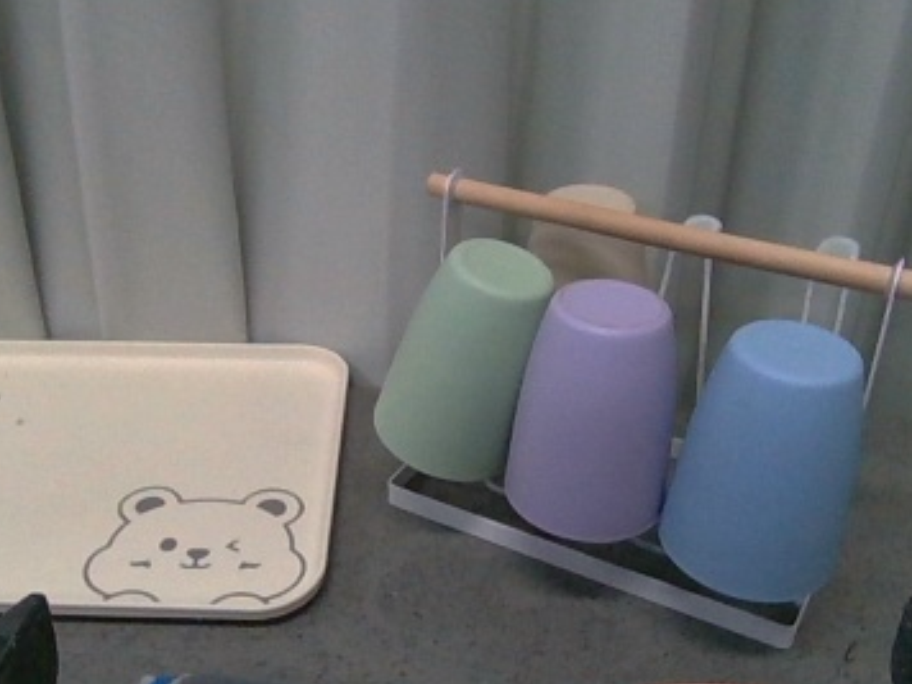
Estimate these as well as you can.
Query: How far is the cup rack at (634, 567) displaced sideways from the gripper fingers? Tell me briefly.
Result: 4.9 inches to the right, more or less.
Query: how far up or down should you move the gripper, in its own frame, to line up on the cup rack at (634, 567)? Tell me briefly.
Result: Move the gripper 10.4 inches down.
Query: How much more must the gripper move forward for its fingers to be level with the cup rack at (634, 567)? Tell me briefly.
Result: Looks like 12.8 inches.
